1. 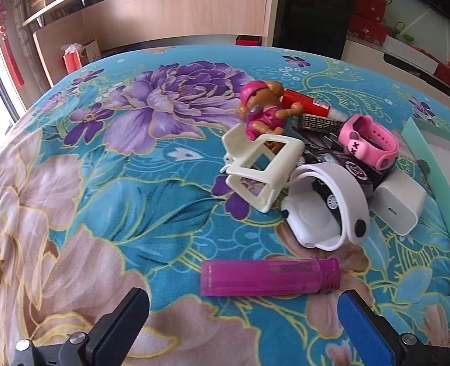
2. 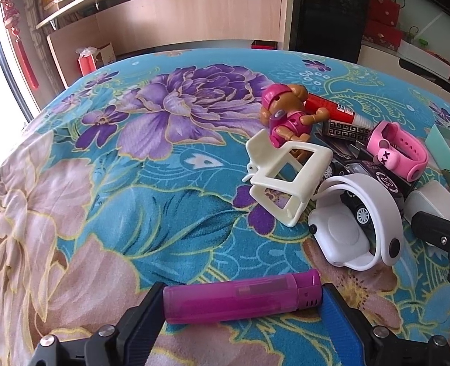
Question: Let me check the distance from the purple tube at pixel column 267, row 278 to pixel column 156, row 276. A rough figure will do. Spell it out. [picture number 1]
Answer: Six centimetres.

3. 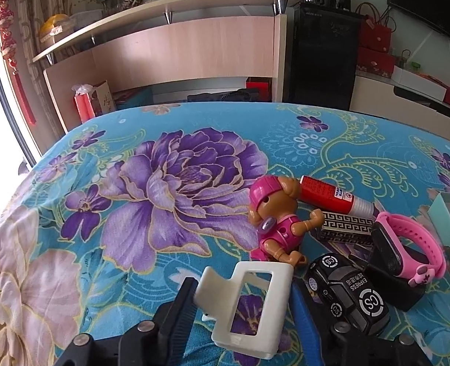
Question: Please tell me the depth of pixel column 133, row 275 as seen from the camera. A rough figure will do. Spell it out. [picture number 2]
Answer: Twelve centimetres.

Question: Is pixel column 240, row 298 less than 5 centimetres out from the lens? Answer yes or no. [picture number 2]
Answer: No.

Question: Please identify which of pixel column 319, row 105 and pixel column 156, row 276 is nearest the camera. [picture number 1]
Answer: Pixel column 156, row 276.

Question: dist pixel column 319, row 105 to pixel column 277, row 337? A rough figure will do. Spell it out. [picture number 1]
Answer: Twenty-two centimetres.

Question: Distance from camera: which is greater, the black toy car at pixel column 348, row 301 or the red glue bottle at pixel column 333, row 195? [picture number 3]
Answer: The red glue bottle.

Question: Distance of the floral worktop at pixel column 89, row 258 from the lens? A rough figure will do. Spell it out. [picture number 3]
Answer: Seventeen centimetres.

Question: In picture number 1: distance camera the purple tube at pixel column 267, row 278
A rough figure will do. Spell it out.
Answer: Eleven centimetres.

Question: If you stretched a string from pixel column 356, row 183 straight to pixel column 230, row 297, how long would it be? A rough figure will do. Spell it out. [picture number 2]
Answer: Eight centimetres.

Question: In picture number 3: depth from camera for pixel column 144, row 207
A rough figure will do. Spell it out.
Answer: Twenty-one centimetres.

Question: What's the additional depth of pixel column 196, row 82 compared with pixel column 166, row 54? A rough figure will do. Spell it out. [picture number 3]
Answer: Twenty-seven centimetres.

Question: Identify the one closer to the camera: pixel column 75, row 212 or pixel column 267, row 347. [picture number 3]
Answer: Pixel column 267, row 347.

